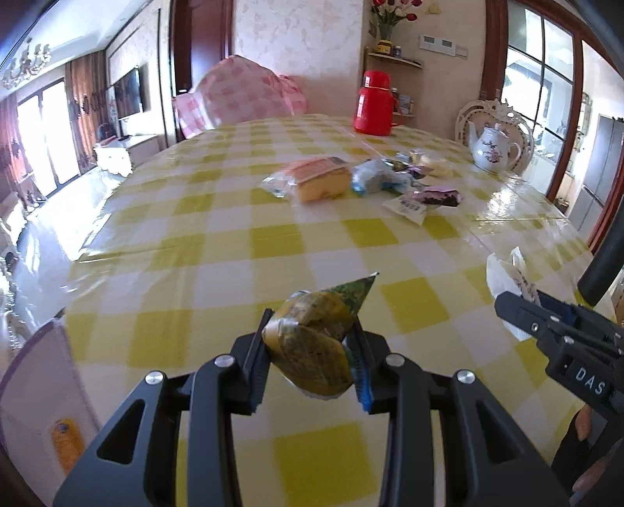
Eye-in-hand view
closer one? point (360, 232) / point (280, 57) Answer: point (360, 232)
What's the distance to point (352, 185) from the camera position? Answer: approx. 367 millimeters
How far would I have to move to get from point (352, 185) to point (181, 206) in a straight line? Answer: approx. 267 millimeters
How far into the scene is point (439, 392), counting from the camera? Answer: approx. 65 millimeters
